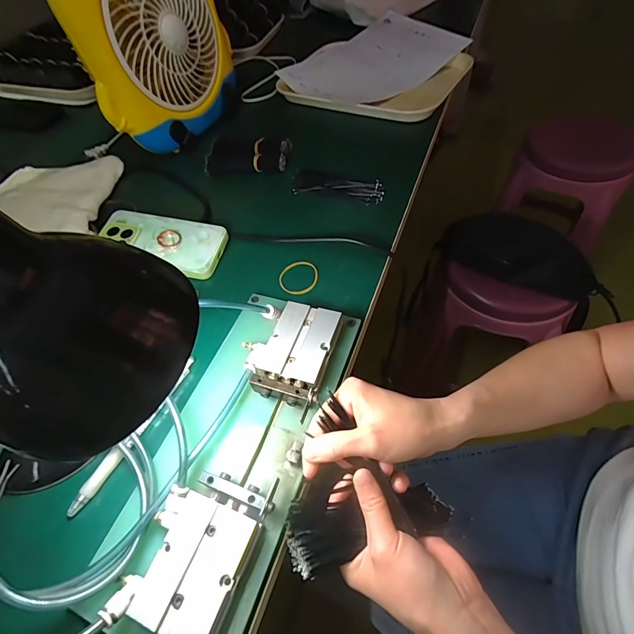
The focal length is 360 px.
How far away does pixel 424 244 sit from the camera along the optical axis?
2.737ft

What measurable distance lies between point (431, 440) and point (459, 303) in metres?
0.545

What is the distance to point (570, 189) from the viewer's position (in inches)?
37.87

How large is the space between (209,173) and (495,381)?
1.526 ft

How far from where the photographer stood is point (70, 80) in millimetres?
717

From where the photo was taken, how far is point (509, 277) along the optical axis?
716mm

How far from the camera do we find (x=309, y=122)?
640mm

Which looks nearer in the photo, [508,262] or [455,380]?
[508,262]

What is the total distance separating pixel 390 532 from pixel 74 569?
0.219 m

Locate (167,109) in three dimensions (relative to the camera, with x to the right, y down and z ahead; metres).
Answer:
(-0.220, -0.305, 0.533)

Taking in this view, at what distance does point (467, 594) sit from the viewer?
23.2 cm

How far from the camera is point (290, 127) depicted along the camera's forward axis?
659mm

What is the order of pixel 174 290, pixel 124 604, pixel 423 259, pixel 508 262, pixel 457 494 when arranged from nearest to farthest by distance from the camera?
pixel 174 290
pixel 124 604
pixel 457 494
pixel 508 262
pixel 423 259

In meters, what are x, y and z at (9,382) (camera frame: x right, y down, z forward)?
(-0.120, 0.026, 0.141)

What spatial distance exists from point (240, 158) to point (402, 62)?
38.7 cm

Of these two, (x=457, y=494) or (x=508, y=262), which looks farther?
(x=508, y=262)

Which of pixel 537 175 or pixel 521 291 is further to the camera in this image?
pixel 537 175

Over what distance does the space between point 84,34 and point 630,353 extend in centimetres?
66.7

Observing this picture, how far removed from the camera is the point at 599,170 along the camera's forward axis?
90.8 centimetres

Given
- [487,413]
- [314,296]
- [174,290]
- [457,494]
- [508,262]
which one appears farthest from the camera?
[508,262]

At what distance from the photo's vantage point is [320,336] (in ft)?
1.054

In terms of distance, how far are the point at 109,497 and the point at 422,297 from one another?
89.6 centimetres

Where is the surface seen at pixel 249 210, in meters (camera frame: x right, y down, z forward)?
(-0.089, -0.141, 0.478)
